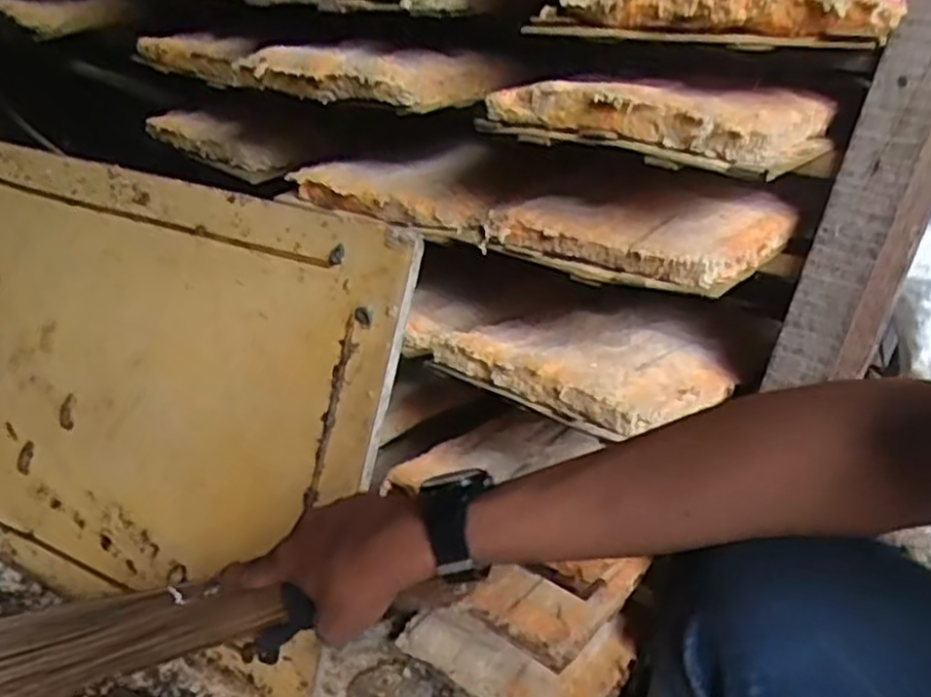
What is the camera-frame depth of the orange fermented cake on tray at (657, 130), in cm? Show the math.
Edge pixels: (478, 121), (833, 147)
Actual span across the view ≈ 26.5 cm
Apparent span = √((833 - 478)² + (147 - 121)²) = 356 px
Focal length ≈ 760 px
Depth = focal length × actual span / apparent span = 760 × 26.5 / 356 = 56.6 cm
